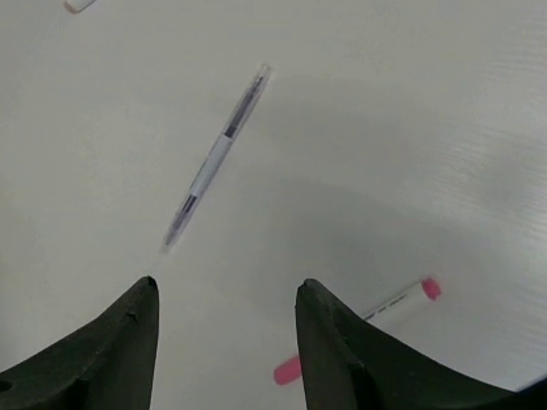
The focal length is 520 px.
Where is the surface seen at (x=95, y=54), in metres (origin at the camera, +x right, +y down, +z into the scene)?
(-0.141, -0.119, 0.402)

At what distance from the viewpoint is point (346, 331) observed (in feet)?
0.33

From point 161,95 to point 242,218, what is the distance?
0.11 meters

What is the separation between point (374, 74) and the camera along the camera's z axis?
318 mm

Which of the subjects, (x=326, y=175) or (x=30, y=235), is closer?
(x=326, y=175)

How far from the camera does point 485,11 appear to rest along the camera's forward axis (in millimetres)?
294

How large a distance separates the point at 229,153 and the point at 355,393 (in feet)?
0.95

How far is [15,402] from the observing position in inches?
2.39

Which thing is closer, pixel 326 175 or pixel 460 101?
pixel 460 101

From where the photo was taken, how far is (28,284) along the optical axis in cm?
44.2

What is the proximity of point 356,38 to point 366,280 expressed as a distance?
0.15 m

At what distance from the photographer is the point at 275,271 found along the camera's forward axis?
1.144 feet

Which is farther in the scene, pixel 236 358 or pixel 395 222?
pixel 236 358

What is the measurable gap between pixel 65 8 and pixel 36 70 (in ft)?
0.19

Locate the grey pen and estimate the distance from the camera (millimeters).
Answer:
(217,155), 362 millimeters

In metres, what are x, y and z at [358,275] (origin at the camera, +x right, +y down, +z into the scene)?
(0.052, 0.044, 0.327)

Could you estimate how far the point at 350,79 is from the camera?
324 millimetres

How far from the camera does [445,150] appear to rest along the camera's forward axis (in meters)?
0.30
